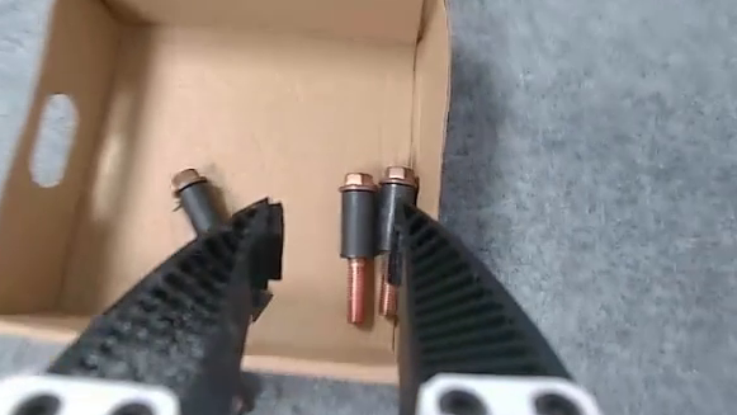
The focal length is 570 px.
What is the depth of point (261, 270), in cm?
12.2
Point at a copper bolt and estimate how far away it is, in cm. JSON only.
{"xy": [357, 265], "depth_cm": 28.3}
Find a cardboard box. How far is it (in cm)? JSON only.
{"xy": [275, 78], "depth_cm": 31.8}
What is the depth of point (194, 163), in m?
0.309
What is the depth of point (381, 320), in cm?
28.5
